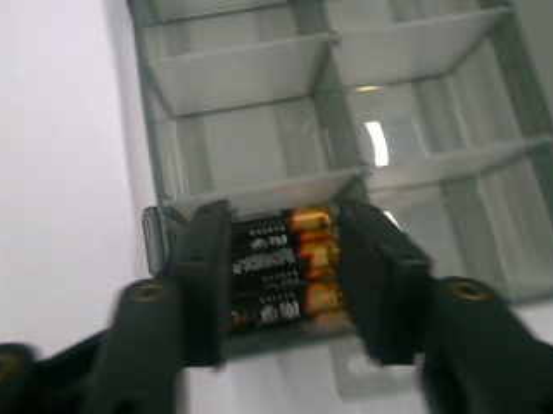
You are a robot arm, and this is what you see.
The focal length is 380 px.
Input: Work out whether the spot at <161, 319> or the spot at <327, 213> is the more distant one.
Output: The spot at <327, 213>.
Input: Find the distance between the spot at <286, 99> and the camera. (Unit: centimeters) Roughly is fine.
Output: 17 cm.
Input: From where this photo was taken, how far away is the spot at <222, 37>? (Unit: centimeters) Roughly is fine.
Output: 17 cm.
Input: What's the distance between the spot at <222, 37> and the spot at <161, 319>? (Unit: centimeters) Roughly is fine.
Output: 15 cm.
